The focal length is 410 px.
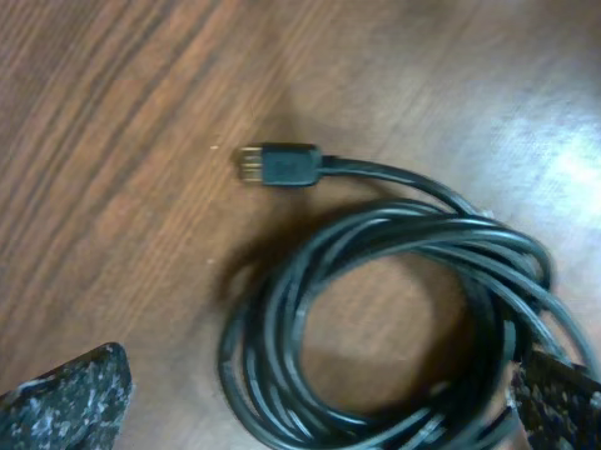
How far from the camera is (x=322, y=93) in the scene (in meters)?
0.15

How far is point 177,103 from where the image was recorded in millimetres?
148

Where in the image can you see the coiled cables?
[432, 231]

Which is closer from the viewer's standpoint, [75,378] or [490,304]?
[75,378]

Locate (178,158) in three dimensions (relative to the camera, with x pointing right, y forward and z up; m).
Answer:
(-0.044, 0.151, 0.024)

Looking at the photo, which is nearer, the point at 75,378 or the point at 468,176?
the point at 75,378

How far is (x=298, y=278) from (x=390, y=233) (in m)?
0.04

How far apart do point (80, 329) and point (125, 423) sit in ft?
0.14

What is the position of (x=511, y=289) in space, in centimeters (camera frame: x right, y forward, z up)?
(8.6, 15.9, -2.6)

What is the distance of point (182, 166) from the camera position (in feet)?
0.50

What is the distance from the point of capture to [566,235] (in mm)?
178

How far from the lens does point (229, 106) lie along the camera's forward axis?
0.15m

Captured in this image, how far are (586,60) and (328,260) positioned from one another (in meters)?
0.14

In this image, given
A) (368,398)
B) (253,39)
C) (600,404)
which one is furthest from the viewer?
(368,398)

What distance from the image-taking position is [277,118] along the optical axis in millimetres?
153

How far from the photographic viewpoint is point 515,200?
0.17m

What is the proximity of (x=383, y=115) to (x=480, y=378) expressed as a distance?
4.76 inches

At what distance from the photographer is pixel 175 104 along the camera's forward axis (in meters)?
0.15
